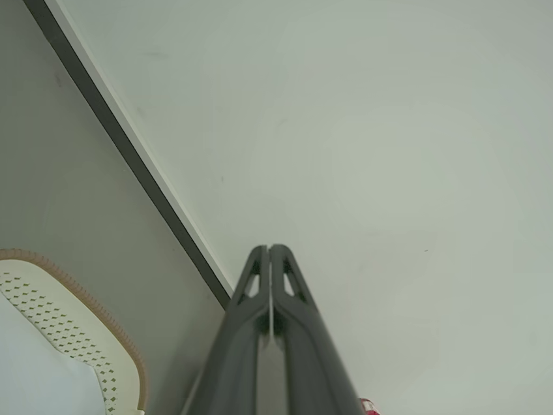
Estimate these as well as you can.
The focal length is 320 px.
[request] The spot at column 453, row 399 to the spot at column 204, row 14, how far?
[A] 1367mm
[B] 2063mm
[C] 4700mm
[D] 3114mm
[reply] [A]
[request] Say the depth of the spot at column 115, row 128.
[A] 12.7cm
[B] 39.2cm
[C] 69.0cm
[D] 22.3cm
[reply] [C]
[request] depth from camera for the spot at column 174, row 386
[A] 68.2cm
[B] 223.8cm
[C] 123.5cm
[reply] [A]
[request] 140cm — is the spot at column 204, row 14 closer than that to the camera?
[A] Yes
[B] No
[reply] [A]
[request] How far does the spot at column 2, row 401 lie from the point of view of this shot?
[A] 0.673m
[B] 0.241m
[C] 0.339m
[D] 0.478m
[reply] [C]
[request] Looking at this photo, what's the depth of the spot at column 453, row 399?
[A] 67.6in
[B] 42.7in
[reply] [B]
